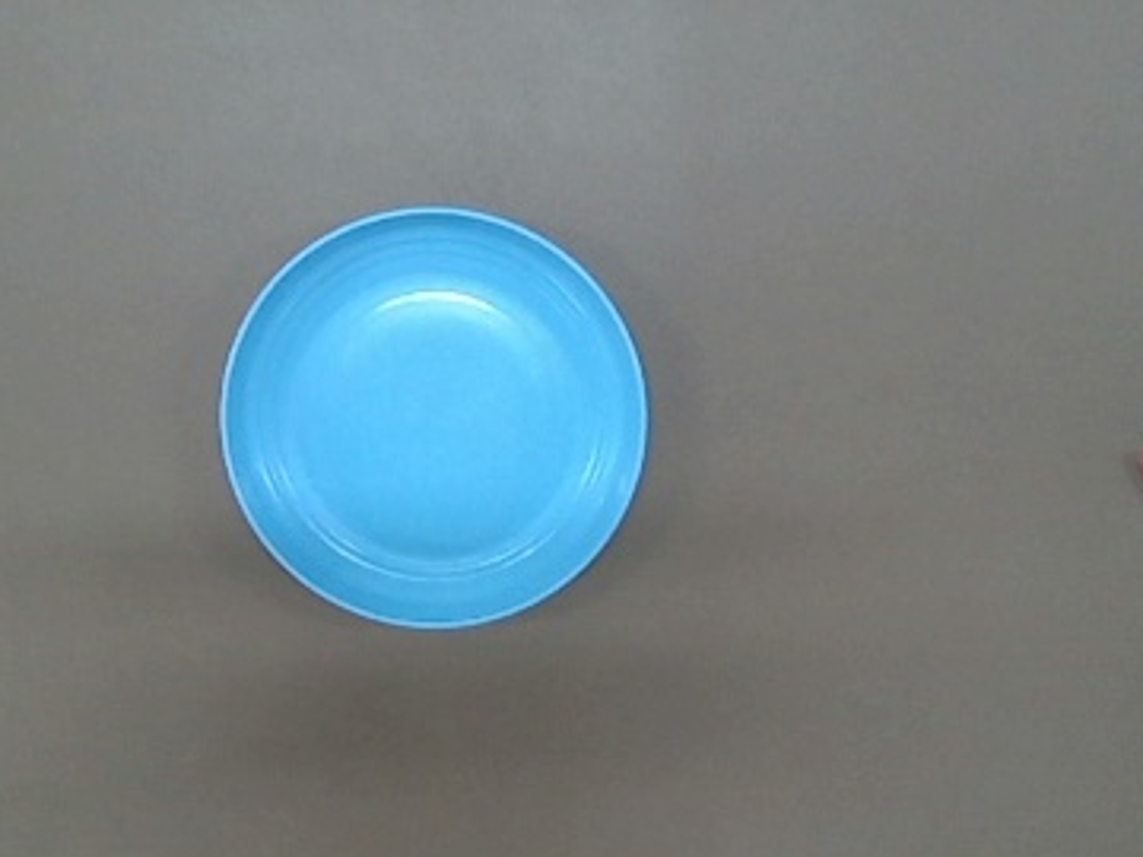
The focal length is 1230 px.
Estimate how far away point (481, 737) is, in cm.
62.3
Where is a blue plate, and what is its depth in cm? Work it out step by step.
Location: (430, 382)
Endpoints: (223, 418), (646, 418)
Size in pixels = 646 - 223 = 423 px
Physical size ≈ 19.6 cm
Depth = focal length * physical size / size in pixels = 1230 * 19.6 / 423 = 57.0 cm
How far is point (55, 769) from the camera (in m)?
0.621
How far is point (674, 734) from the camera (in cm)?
62.5
